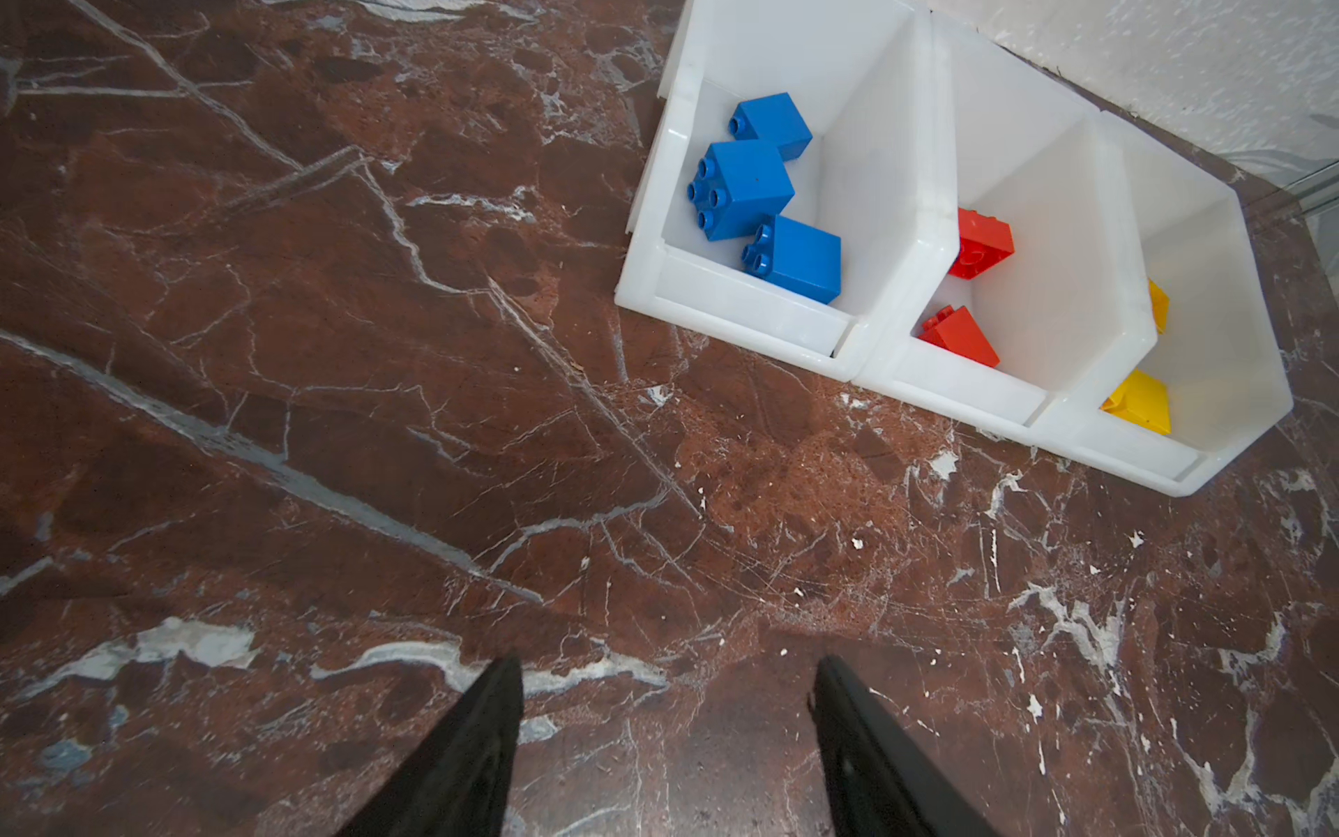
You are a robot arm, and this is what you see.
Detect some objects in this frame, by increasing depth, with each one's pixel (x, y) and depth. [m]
blue toy block: [736, 185]; 0.230 m
blue toy block: [805, 260]; 0.232 m
white plastic bin: [1067, 316]; 0.251 m
white plastic bin: [868, 78]; 0.266 m
blue toy block: [775, 119]; 0.273 m
red toy block: [957, 331]; 0.275 m
red toy block: [985, 241]; 0.281 m
white plastic bin: [1218, 359]; 0.281 m
yellow toy block: [1141, 400]; 0.289 m

